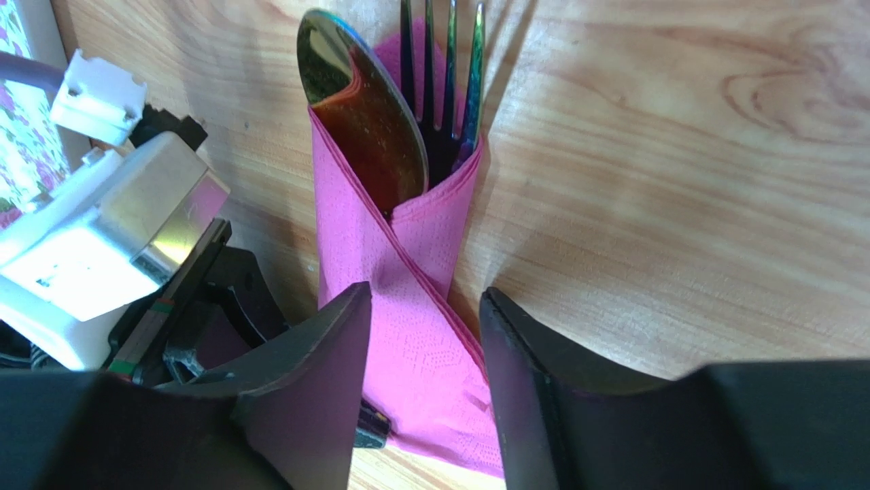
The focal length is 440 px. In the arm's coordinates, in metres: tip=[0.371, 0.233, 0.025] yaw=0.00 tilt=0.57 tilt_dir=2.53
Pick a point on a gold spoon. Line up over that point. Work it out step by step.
Gold spoon: at (363, 113)
Spot straight below the gripper: (428, 293)
Error right in the picture ≈ -0.020 m
Error up in the picture ≈ 0.059 m
Picture right, in the arm's axes = (cos(yaw), sin(yaw)) = (cos(0.00), sin(0.00)) = (1.000, 0.000)
Picture up, in the arm's axes = (-sin(yaw), cos(yaw)) = (0.000, 1.000)
Move = error right × picture right + error up × picture up = -0.020 × (1.000, 0.000) + 0.059 × (0.000, 1.000) = (-0.020, 0.059) m
Goal = tip + move = (0.371, 0.233) + (-0.020, 0.059) = (0.351, 0.292) m
Distance to move = √((-0.020)² + 0.059²) = 0.062 m
Already lined up (within 0.02 m)? 0.062 ≥ 0.02, so no
